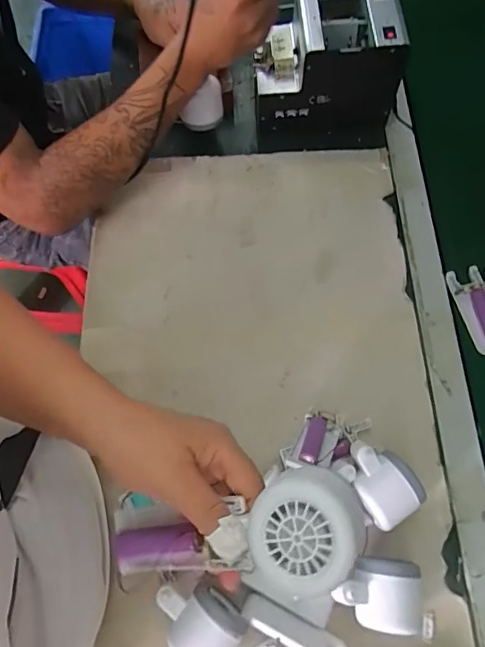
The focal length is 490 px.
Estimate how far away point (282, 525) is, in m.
0.28
